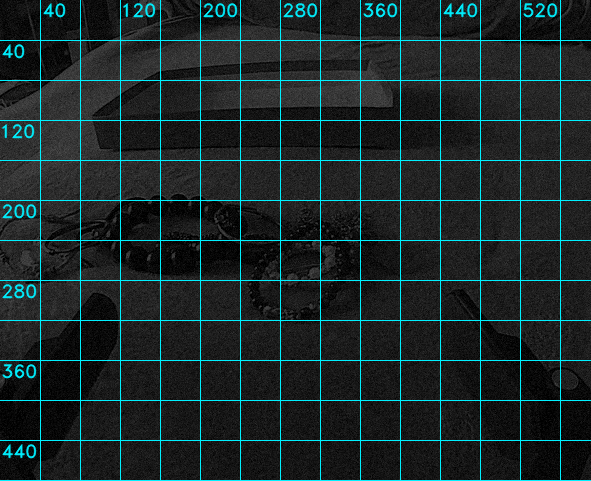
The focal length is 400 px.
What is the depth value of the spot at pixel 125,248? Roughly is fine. 23 centimeters
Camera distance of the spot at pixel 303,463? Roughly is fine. 13 centimeters
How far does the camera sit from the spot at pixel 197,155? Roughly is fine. 35 centimeters
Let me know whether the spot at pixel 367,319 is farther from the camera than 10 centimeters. Yes
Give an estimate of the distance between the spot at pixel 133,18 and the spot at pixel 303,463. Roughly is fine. 217 centimeters
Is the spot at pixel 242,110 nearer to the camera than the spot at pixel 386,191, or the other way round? The spot at pixel 386,191
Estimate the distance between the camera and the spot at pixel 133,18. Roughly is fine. 172 centimeters
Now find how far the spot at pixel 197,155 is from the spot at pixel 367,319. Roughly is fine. 23 centimeters
